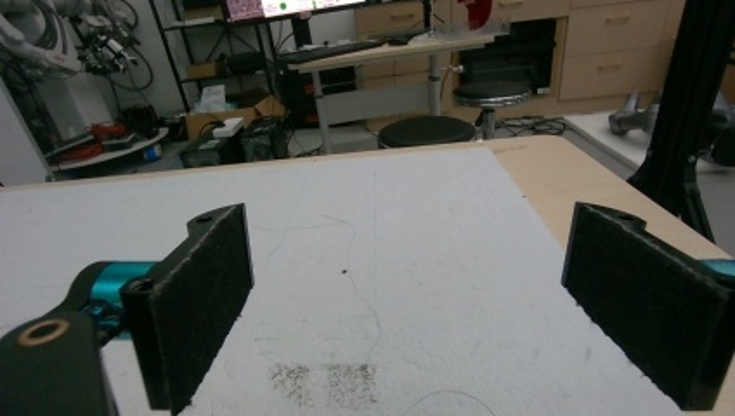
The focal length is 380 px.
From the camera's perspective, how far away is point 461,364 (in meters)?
0.174

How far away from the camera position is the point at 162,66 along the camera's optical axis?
3043mm

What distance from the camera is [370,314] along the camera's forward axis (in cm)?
20.9

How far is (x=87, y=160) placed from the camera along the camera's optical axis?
7.853ft

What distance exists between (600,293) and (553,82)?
2.867 metres

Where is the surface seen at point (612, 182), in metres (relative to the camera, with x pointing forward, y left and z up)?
(0.351, -0.230, 0.023)

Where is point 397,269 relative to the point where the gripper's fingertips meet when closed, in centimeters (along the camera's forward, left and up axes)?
(12.9, -1.1, -3.3)

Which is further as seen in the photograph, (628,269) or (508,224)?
(508,224)

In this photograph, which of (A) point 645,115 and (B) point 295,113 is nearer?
(A) point 645,115

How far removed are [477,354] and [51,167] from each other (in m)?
2.904

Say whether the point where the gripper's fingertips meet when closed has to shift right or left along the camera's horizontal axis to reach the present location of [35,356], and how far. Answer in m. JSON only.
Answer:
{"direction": "left", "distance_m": 0.054}

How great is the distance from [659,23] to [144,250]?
308.4 cm

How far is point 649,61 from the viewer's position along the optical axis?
7.970 ft

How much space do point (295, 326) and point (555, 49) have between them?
2828 mm

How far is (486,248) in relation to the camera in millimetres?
251

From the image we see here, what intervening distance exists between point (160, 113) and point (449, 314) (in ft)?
11.765

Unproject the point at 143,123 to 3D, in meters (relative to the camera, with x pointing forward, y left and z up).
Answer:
(2.886, 1.727, 0.643)

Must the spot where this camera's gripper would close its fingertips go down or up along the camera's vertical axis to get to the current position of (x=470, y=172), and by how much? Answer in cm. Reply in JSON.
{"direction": "up", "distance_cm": 4.0}

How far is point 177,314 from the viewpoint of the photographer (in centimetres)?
6.8

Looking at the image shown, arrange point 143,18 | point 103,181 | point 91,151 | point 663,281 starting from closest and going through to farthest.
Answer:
point 663,281
point 103,181
point 91,151
point 143,18

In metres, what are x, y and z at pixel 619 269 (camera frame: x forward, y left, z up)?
(0.082, -0.055, -0.014)

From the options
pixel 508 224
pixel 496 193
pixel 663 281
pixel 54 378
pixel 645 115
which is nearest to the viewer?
pixel 54 378

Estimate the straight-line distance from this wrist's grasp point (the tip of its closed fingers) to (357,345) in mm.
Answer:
101

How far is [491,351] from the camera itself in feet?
0.587

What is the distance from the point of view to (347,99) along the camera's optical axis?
6.237 ft

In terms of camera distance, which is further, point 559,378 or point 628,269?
point 559,378

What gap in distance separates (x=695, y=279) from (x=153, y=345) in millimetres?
93
